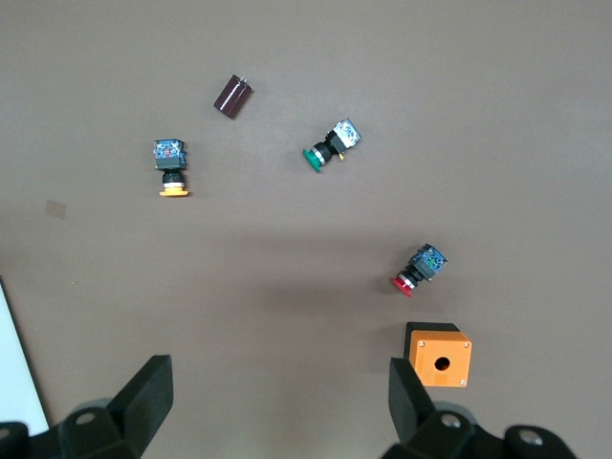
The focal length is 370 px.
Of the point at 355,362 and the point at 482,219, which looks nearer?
the point at 482,219

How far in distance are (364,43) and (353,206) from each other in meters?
0.23

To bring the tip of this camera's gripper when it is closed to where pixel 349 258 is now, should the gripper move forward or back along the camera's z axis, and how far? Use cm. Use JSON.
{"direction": "forward", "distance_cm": 39.7}

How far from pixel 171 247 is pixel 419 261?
1.210 feet

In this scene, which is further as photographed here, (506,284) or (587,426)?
(587,426)

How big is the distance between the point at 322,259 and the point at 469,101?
0.31 metres

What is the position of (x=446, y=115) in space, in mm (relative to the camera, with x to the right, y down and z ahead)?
(195, -164, 522)

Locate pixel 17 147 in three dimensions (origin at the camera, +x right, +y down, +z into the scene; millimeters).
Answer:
(-423, -121, 533)

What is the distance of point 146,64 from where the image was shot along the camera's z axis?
1.680 ft

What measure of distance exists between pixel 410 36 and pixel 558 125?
248mm

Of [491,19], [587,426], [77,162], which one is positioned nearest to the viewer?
[491,19]

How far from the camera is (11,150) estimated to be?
53.4 centimetres

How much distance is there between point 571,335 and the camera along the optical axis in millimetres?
580

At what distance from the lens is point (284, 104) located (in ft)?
1.71

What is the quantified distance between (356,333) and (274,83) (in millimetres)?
392

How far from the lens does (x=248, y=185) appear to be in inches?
21.34

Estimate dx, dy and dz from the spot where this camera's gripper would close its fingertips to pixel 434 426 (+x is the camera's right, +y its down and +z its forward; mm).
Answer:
(46, -5, -62)

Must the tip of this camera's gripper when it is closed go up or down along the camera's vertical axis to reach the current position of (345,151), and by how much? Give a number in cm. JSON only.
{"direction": "up", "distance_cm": 17.4}

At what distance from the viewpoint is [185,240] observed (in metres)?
0.56

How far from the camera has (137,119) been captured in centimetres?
52.6

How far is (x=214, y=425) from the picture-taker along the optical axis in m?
0.61

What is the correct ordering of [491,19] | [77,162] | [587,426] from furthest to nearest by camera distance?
[587,426] → [77,162] → [491,19]

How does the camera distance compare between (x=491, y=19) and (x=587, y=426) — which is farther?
(x=587, y=426)

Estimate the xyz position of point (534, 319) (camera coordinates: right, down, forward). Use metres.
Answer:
(0.355, 0.140, 0.576)

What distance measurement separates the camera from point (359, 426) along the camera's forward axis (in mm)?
612

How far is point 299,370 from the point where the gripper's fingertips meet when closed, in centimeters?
46.1

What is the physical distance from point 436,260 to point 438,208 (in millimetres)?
77
